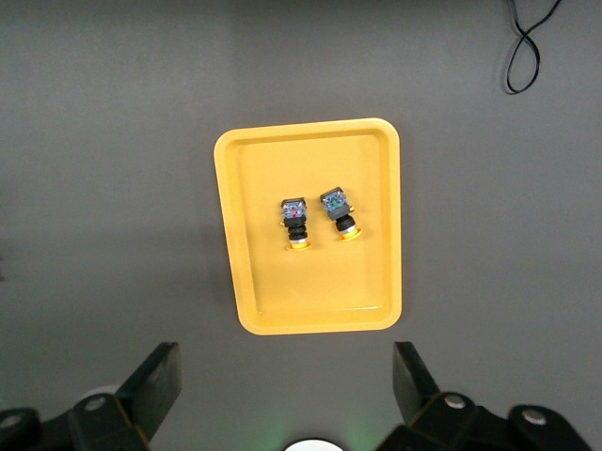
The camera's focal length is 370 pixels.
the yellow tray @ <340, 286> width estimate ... 26.5 cm.
